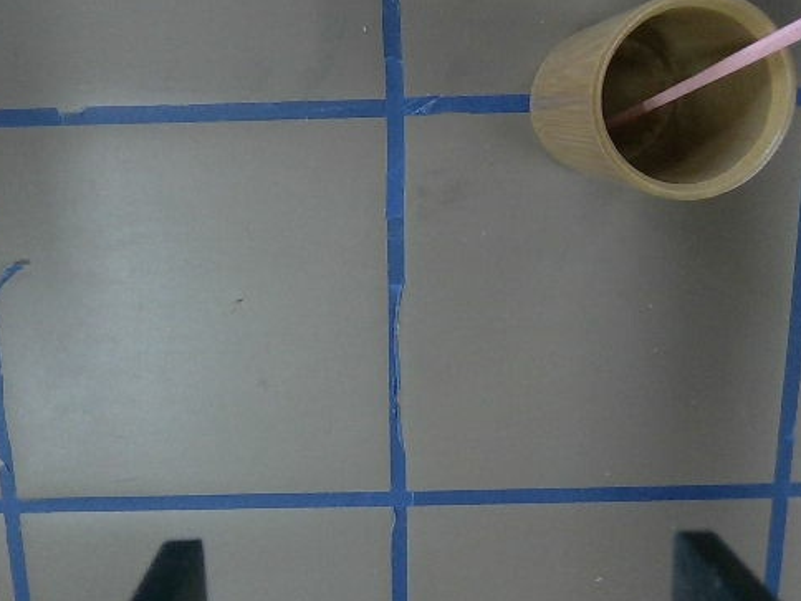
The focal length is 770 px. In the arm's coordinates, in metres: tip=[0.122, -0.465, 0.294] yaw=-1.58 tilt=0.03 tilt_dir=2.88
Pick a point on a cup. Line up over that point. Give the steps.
Cup: at (699, 146)
Spot straight below the gripper: (402, 302)
Gap right in the picture: about 0.146 m
Gap up in the picture: about 0.087 m
Picture right, in the arm's axes = (cos(yaw), sin(yaw)) = (cos(-1.58), sin(-1.58)) = (-0.009, -1.000)
Picture up, in the arm's axes = (-sin(yaw), cos(yaw)) = (1.000, -0.009)
Move = gap right * picture right + gap up * picture up = 0.146 * (-0.009, -1.000) + 0.087 * (1.000, -0.009) = (0.086, -0.147) m
Target = tip + move = (0.122, -0.465) + (0.086, -0.147) = (0.208, -0.612) m
Distance to move = sqrt(0.086^2 + (-0.147)^2) = 0.170 m
Lined up already (within 0.02 m)? 0.170 >= 0.02, so no
